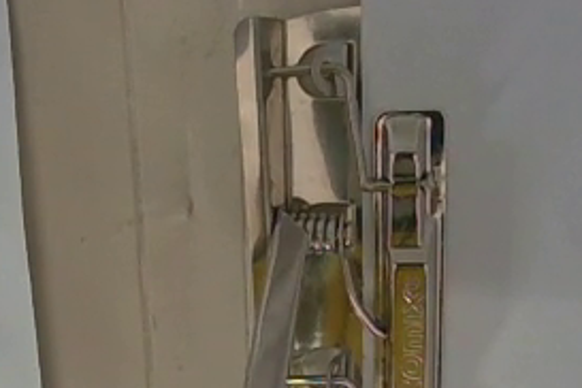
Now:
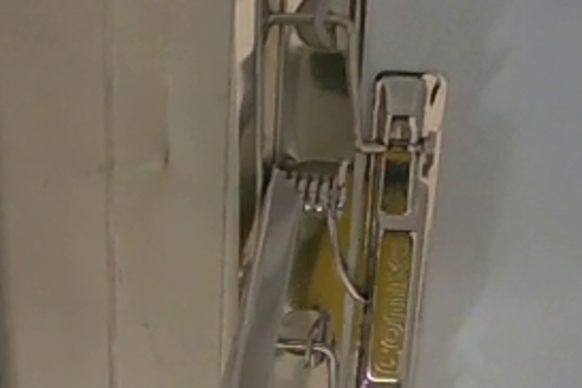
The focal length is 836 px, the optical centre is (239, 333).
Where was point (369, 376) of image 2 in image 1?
out of view
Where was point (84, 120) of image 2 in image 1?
[112, 179]
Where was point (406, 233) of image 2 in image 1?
[418, 266]
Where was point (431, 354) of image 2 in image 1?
[456, 385]
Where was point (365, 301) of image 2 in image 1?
[384, 335]
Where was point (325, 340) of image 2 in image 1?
[347, 374]
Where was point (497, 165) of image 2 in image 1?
[504, 195]
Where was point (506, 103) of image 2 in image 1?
[507, 134]
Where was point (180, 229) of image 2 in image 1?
[204, 274]
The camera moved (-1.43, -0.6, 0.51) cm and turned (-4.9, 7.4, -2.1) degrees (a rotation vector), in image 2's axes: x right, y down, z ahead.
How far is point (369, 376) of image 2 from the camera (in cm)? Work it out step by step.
Match in image 1: out of view, so can't triangulate
Depth ≈ 14.0 cm
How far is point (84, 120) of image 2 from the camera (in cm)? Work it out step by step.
Match in image 1: (112, 179)
Lens distortion: small
With the camera's turn undone = (112, 179) rotated by (4.9, -7.4, 2.1) degrees = (2, 91)
Disparity in x = 2 - 84 = -82 px
Pixels from centre = 2 - 239 = -237 px
Depth = (focal length × move right - pixels from centre × move ahead) / disparity = (836 × (-1.43) - (-237) × 0.51) / (-82) = (-1195.48 - (-120.87)) / (-82) = -1074.61 / (-82) = 13.1 cm
